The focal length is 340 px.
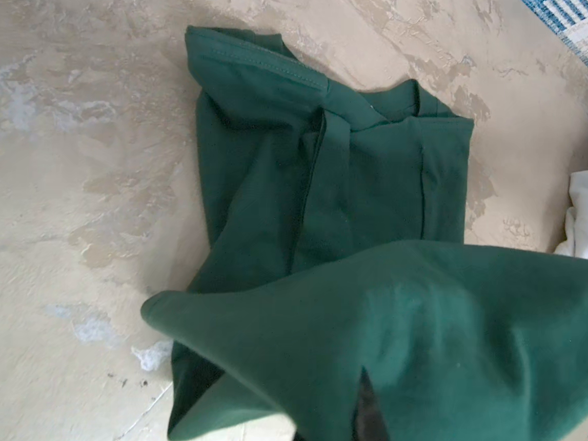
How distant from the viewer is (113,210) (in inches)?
8.47

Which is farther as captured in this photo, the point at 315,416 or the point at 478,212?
the point at 478,212

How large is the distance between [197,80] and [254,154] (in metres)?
0.055

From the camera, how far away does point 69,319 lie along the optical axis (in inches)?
8.14

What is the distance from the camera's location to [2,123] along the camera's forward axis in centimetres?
19.7

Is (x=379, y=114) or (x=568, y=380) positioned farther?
(x=379, y=114)

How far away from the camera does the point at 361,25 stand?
0.293 metres

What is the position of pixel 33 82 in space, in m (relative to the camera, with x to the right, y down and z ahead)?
(-0.140, -0.072, 0.202)

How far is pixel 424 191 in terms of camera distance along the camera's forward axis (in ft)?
0.969

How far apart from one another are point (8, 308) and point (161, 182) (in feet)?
0.300

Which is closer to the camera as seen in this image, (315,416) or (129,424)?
(315,416)

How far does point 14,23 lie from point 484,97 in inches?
16.02

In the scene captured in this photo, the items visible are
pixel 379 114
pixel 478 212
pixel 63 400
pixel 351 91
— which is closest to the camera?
pixel 63 400

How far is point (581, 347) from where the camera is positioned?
5.33 inches

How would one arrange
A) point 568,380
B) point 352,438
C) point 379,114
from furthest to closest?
point 379,114 → point 568,380 → point 352,438

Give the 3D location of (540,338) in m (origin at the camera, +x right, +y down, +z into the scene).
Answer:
(0.102, 0.045, 0.135)

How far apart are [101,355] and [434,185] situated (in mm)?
268

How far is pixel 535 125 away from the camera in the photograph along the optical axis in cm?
40.3

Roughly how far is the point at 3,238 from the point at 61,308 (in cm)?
4.4

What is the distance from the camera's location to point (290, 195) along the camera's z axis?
0.793 ft

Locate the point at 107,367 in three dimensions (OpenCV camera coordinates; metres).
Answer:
(-0.100, 0.074, 0.213)

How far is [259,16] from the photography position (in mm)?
255

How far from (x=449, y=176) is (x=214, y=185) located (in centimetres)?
21.5
